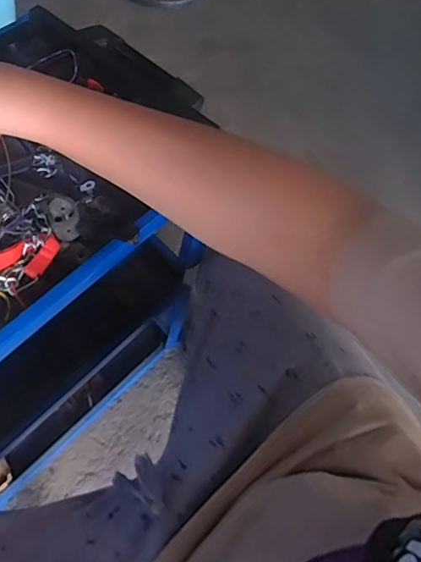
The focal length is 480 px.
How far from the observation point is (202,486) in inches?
20.11

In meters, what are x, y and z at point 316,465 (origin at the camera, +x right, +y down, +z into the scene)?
(0.081, 0.144, 0.517)

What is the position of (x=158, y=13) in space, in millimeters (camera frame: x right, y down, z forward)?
(-169, -977, 1604)

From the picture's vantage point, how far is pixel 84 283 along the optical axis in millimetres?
454

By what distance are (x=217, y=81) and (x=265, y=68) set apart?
222mm

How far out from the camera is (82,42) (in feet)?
1.675

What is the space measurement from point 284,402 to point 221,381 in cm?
6.2

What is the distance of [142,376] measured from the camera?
3.680 ft

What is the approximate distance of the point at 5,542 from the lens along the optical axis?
0.494 metres

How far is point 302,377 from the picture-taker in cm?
56.1

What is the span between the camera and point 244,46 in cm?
162.2

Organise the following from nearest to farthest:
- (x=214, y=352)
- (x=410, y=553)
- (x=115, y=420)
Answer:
(x=410, y=553), (x=214, y=352), (x=115, y=420)

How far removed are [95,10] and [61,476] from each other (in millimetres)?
1464

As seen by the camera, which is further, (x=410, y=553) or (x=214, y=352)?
(x=214, y=352)

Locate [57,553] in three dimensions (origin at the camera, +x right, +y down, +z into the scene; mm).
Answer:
(-142, 226, 489)

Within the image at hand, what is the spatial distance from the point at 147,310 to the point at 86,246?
34.1 cm

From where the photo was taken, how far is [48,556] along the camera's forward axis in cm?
48.8

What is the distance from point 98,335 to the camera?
0.755m

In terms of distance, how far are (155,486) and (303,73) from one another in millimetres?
1602

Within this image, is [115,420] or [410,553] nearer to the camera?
[410,553]

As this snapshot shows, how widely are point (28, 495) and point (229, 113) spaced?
1162mm

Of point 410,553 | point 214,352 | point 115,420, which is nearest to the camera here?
point 410,553
